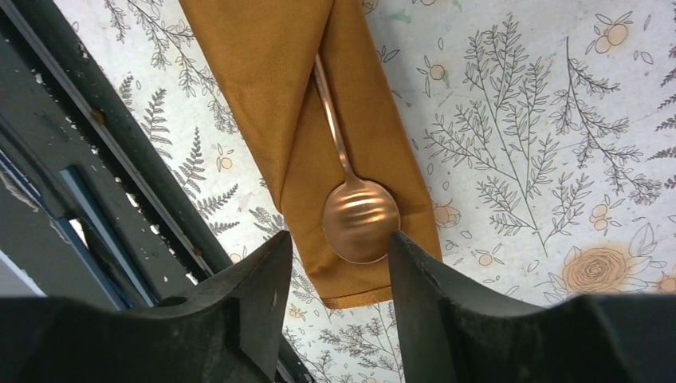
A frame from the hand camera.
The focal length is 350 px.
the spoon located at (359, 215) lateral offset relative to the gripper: 1.2cm right
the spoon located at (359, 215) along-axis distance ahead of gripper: 4.1cm
